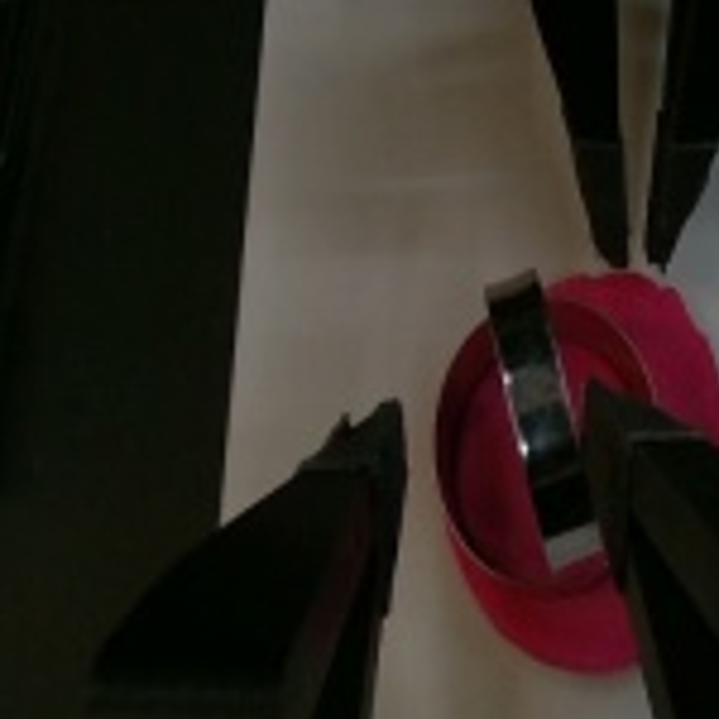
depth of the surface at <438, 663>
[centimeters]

21.6 cm

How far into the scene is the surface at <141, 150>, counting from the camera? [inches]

10.9 in

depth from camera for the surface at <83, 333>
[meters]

0.267 m

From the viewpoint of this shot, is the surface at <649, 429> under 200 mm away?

Yes

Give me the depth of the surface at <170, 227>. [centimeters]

26.8 cm

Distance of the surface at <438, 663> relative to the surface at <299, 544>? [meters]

0.135 m

